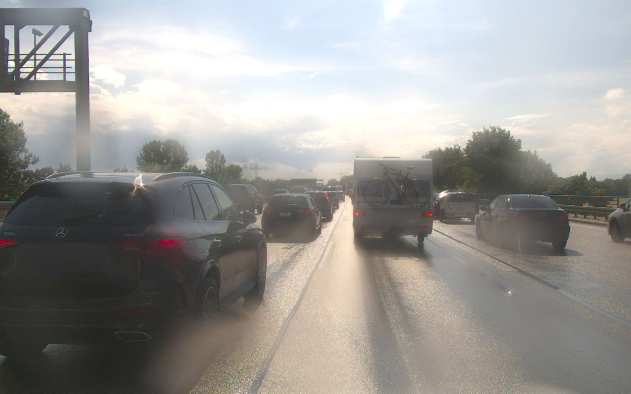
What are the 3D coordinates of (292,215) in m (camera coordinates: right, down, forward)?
(-0.72, 0.53, 17.49)

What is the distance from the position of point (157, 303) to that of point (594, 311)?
223 inches

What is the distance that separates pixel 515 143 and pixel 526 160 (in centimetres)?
235

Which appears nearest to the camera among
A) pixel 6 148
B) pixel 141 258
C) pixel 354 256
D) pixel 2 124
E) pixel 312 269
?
pixel 141 258

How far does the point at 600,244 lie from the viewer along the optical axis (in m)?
16.2

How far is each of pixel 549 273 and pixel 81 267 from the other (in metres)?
8.87

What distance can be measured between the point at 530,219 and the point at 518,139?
2274 inches

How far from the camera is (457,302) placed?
781 cm

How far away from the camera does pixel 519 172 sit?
6595 cm

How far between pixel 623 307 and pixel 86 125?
19.4 m

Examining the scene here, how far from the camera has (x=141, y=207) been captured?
14.4 ft

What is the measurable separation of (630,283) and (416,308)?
435 centimetres

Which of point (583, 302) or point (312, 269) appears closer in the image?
point (583, 302)

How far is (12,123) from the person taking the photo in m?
58.1

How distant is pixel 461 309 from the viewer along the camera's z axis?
24.0ft

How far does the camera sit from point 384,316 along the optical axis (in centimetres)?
1471

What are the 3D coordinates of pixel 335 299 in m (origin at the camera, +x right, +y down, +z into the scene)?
(0.29, 1.38, 7.98)

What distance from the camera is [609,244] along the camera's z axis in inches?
630

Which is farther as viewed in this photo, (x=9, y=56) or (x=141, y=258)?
(x=9, y=56)

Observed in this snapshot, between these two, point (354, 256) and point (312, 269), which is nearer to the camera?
point (312, 269)

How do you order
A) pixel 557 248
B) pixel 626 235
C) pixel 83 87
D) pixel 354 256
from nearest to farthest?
pixel 354 256 < pixel 557 248 < pixel 626 235 < pixel 83 87

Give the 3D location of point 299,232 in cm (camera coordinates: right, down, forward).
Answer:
(-48, 104, 1744)

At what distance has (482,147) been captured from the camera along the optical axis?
68.3 meters
